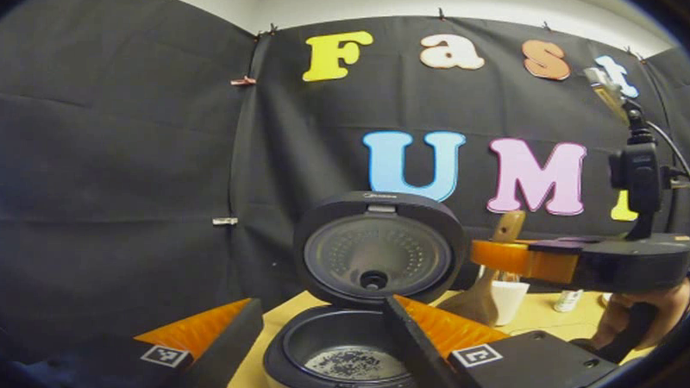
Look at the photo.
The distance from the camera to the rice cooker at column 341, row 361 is 39.5 centimetres.
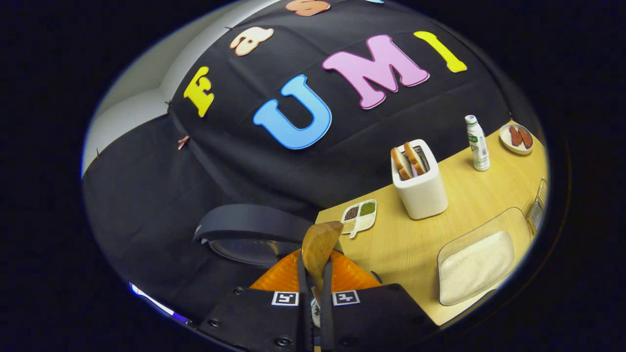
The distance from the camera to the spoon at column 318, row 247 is 11.4 centimetres.
